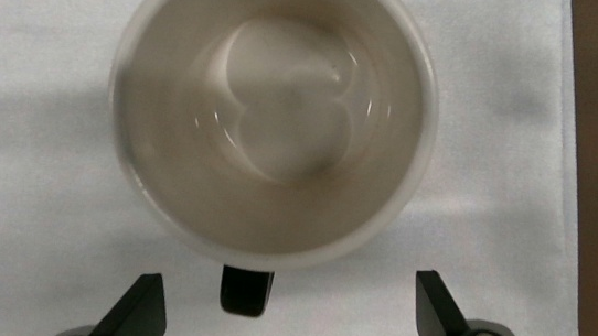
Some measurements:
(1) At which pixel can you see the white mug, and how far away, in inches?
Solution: column 275, row 105, 8 in
